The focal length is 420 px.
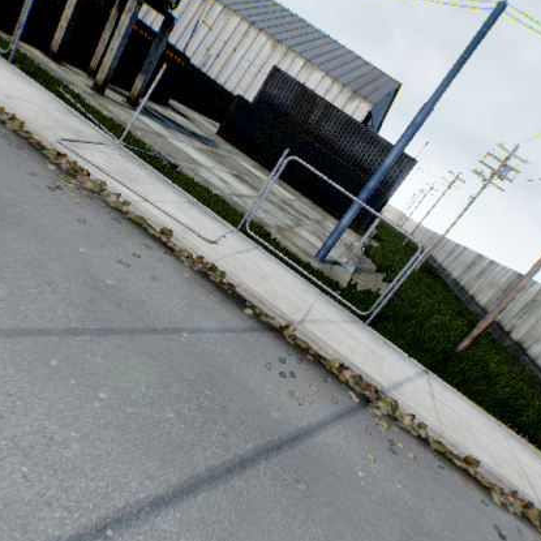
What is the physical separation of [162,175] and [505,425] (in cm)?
1045

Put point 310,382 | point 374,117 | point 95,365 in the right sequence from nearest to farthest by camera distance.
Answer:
point 95,365
point 310,382
point 374,117

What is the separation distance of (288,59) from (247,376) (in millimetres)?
56731

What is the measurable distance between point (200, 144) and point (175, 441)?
1839cm

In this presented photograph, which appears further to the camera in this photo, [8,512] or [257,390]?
[257,390]

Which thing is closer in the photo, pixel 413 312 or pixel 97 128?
pixel 97 128

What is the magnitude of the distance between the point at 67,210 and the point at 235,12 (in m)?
59.0

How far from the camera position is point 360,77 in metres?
57.6

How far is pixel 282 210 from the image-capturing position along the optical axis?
1744cm

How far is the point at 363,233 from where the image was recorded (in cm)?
3117

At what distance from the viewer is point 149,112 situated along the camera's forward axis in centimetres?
1903

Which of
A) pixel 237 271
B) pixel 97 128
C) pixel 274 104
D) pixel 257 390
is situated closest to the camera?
pixel 257 390

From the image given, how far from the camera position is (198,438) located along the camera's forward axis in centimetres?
371

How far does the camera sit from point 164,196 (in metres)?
9.10

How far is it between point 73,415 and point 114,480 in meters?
0.63

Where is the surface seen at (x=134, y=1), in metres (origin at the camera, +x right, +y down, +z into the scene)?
(-4.55, -8.87, 14.43)

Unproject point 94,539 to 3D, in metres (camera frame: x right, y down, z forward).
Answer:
(-1.10, 1.67, 2.44)

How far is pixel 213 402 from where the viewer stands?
169 inches

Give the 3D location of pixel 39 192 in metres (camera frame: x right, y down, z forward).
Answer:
(-3.43, -1.13, 6.16)

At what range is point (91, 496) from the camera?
8.74ft

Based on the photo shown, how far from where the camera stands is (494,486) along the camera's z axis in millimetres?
6583

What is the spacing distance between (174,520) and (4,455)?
1.23 metres

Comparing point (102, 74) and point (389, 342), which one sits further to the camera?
point (102, 74)
